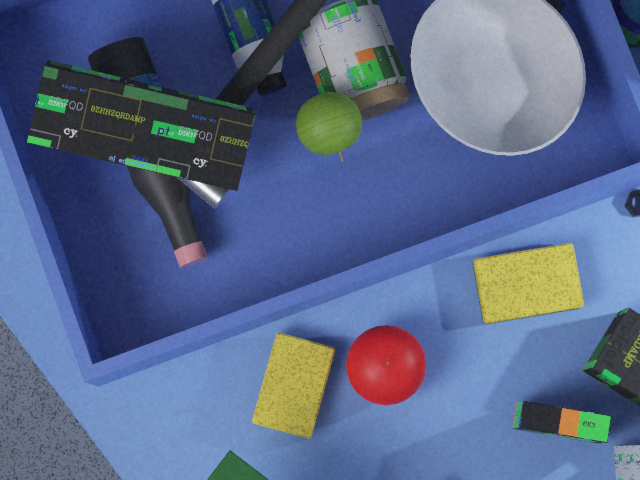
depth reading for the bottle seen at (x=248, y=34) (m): 1.94
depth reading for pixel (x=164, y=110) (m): 1.82
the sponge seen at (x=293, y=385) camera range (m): 1.93
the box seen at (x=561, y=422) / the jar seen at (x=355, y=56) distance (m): 0.41
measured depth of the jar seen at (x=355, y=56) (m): 1.90
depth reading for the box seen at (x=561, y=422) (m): 1.88
